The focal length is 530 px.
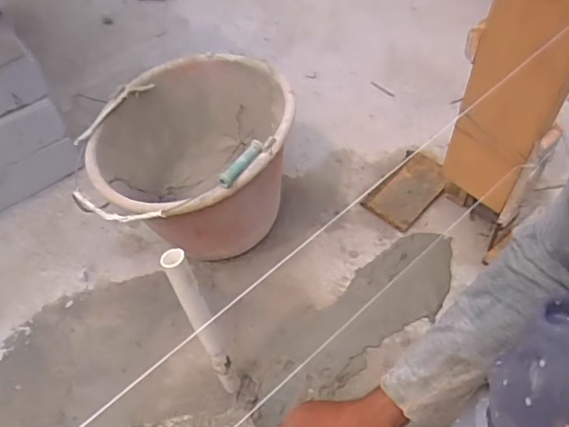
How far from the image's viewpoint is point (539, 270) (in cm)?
41.2

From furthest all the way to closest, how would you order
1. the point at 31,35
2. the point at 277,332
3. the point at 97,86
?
the point at 31,35, the point at 97,86, the point at 277,332

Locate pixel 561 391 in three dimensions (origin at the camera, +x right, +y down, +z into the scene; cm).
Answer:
(12.3, 7.9, 23.3)

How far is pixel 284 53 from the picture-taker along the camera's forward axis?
45.41 inches

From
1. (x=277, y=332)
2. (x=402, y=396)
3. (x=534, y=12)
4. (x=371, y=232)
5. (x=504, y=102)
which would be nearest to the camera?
(x=402, y=396)

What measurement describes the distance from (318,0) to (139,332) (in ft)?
2.622

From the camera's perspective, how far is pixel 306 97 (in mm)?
1044

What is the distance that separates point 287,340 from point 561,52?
1.596ft

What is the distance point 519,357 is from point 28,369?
0.688 m

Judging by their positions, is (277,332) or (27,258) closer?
(277,332)

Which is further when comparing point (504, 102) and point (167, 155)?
point (167, 155)

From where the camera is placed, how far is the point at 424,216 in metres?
0.851

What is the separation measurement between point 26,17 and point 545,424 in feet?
4.433

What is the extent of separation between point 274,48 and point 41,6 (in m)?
0.570

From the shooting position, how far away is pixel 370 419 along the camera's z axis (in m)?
0.467

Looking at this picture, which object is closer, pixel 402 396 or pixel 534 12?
pixel 402 396

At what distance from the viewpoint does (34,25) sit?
49.79 inches

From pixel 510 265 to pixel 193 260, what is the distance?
506mm

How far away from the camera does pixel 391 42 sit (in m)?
1.157

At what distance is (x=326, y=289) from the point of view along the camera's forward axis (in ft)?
2.636

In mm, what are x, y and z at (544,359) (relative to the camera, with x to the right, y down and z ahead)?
(125, 70, 252)

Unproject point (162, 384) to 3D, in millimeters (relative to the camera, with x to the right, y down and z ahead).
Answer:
(-169, 237, 731)

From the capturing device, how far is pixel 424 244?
83.6cm
